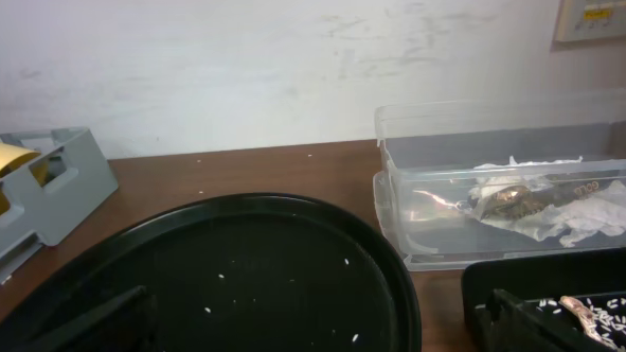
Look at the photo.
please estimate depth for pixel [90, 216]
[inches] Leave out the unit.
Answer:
19.3
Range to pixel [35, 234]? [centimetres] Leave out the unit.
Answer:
41.4
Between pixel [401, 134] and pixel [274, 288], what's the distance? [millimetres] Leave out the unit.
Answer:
258
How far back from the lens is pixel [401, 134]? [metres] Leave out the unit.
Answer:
0.453
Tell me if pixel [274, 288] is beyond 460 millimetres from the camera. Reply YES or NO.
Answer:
NO.
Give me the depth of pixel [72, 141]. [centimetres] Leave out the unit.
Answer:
48.4
